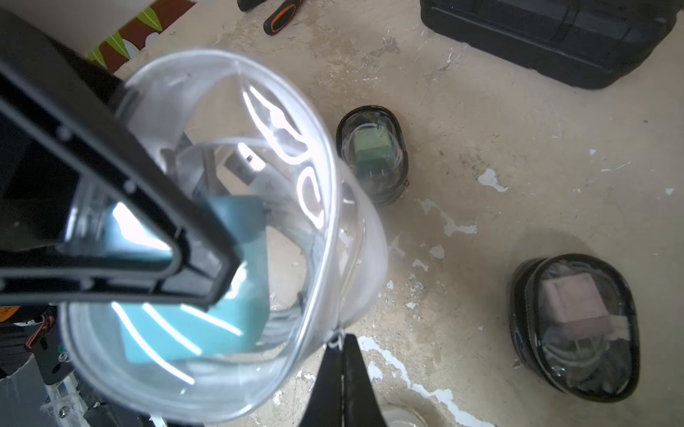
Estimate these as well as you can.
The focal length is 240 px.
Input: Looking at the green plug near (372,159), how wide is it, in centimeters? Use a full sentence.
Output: The green plug near (372,159) is approximately 4.1 centimeters in width.
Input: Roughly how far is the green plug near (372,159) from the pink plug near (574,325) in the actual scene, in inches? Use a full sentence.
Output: Measured in 3D, the distance from the green plug near (372,159) to the pink plug near (574,325) is 8.5 inches.
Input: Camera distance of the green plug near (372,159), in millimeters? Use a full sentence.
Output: The green plug near (372,159) appears at a camera distance of 256 millimeters.
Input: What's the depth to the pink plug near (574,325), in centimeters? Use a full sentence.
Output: The camera sees the pink plug near (574,325) at a depth of 19.2 centimeters.
